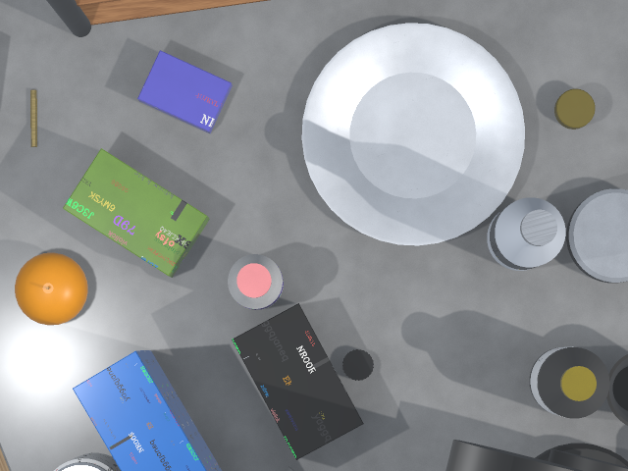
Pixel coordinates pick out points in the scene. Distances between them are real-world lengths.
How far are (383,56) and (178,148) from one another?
206mm

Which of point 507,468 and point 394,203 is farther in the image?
point 394,203

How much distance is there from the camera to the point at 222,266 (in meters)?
2.558

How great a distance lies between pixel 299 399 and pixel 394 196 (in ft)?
0.706

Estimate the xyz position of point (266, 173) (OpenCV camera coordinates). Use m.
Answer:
(-0.044, -0.057, 2.562)

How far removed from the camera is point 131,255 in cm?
255.9

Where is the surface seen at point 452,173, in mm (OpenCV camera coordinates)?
(127, -57, 2557)

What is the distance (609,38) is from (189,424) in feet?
1.715

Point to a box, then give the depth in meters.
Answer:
(297,381), 2.478 meters

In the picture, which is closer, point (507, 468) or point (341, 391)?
point (507, 468)

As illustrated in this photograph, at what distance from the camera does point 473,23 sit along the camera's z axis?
2.567 m

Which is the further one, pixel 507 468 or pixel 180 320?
pixel 180 320

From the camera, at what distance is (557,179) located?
2.561 meters

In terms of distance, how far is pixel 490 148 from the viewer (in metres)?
2.553

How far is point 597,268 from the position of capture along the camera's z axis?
8.276 ft

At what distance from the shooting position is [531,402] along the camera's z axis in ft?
8.376

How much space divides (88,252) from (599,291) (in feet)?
1.534

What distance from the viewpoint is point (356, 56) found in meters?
2.550

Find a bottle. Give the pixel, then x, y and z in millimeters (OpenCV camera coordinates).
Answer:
(255, 282), at (-51, 41, 2435)
